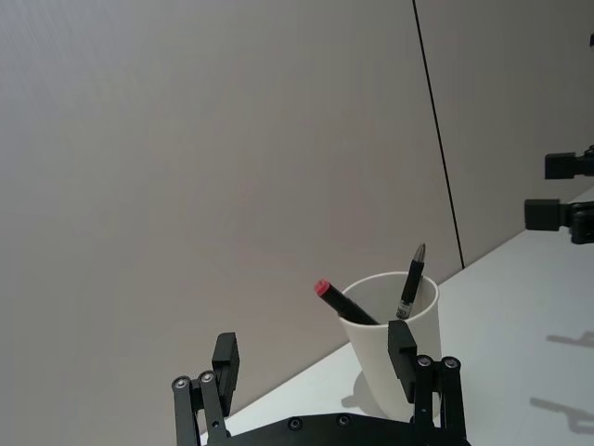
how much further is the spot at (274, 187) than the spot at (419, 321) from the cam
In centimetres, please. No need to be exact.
Around 11 centimetres, I think.
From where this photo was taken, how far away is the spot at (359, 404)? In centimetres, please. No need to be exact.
35 centimetres or so.
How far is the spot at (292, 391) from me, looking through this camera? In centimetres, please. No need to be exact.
39 centimetres or so.
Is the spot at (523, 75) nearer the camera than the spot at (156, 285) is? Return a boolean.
False
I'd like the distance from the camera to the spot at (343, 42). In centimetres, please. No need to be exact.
It's roughly 41 centimetres from the lens.
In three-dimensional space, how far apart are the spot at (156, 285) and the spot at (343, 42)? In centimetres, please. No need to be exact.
My estimate is 32 centimetres.
